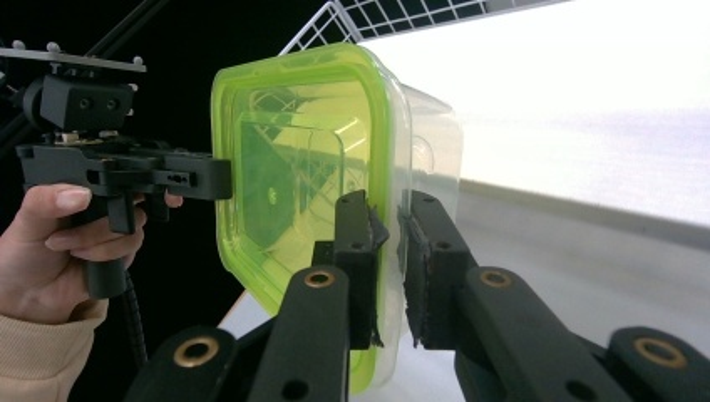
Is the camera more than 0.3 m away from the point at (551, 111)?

Yes

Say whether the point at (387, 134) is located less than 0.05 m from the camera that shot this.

No

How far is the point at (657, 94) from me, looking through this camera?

0.338 m, roughly.

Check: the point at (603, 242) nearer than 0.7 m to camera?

Yes

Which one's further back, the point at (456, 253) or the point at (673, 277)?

The point at (673, 277) is farther.

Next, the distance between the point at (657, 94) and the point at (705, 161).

That's roughly 0.078 m.

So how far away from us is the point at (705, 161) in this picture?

About 0.299 m from the camera.

